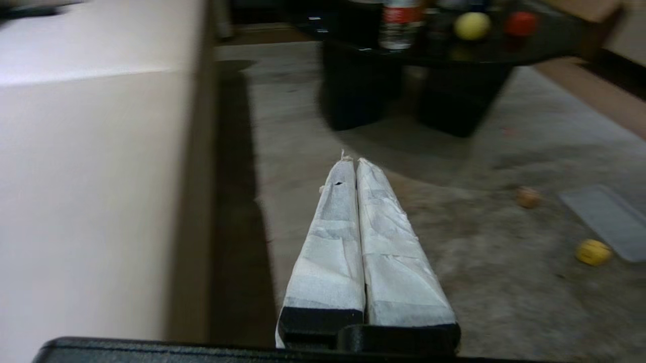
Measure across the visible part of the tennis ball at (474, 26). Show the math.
Physical size: about 8.6 cm
Edge pixels: (454, 26), (490, 26)
Apparent size = 490 - 454 = 36 px
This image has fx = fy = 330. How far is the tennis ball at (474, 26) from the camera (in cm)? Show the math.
Distance = focal length * physical size / apparent size = 330 * 8.6 / 36 = 78.8 cm
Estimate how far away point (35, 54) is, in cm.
72.2
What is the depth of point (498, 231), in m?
0.943
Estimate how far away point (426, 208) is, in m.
1.003
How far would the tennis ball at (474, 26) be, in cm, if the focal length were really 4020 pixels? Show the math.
Distance = focal length * physical size / apparent size = 4020 * 8.6 / 36 = 960.3 cm
